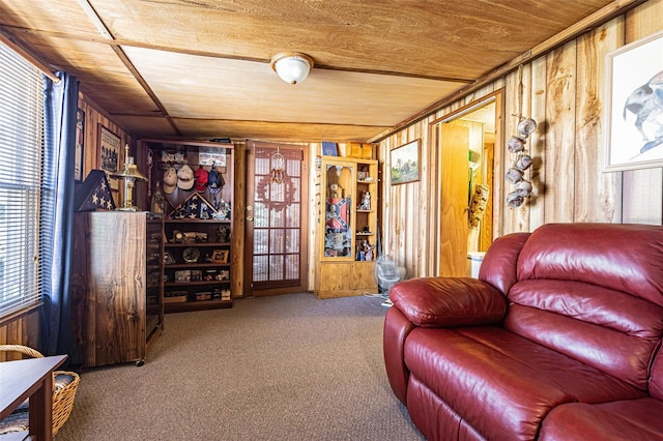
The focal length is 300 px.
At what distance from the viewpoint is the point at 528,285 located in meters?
1.63

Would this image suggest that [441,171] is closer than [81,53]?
No

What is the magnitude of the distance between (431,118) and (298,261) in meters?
2.57

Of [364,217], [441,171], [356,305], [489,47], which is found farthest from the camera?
[364,217]

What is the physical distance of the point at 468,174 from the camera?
3180 mm

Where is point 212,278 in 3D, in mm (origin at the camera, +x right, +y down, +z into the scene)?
(-1499, 740, 3742)

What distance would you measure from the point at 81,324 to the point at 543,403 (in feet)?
8.81

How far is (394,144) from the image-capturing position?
3.88 metres

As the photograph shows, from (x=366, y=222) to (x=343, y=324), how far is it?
176 cm

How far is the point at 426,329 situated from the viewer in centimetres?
152

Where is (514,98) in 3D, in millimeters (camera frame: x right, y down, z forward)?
(1335, -889, 2162)

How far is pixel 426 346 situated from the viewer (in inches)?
54.8

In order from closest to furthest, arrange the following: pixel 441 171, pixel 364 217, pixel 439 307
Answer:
pixel 439 307 → pixel 441 171 → pixel 364 217

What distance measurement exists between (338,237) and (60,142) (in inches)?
117

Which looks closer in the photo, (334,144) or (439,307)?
(439,307)

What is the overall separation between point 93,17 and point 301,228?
3.15m

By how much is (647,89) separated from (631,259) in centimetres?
86

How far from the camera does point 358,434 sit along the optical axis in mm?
1480

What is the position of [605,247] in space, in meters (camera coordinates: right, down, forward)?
(1.23, 0.12, 1.33)

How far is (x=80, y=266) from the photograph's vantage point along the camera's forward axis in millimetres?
2088

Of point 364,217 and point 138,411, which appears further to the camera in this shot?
point 364,217

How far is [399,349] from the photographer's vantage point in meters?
1.58

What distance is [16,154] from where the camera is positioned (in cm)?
176
